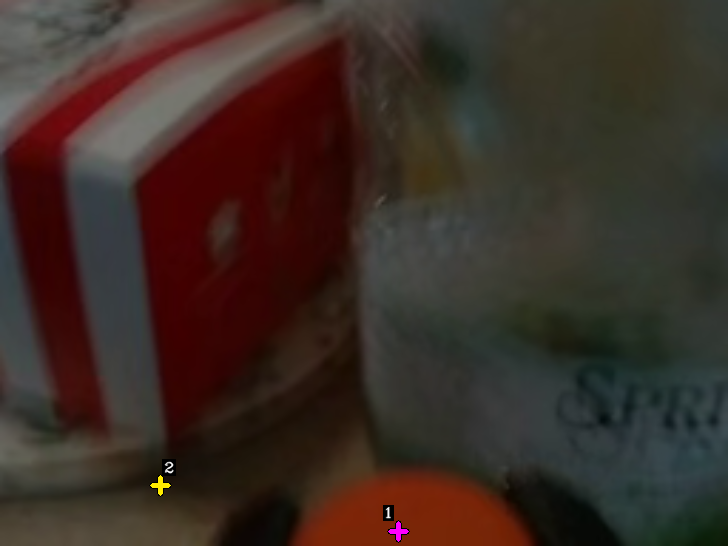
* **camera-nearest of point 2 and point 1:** point 1
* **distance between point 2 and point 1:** 0.167 meters
